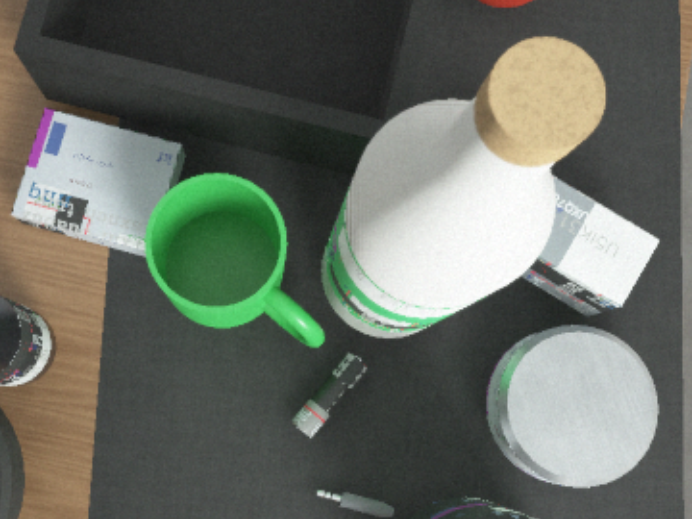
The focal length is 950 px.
The plug at (360, 504) from the can at (571, 406), distance?
4.9 in
Depth estimate for the can at (571, 406), please.
19.8 in
What's the straight distance from the spot at (395, 339) over to the battery at (329, 395)?
2.0 in
How far is the battery at (329, 395) from where the picture was taken?
20.2 in
Would you say the plug at (360, 504) sits under 40 in away from the camera?
Yes
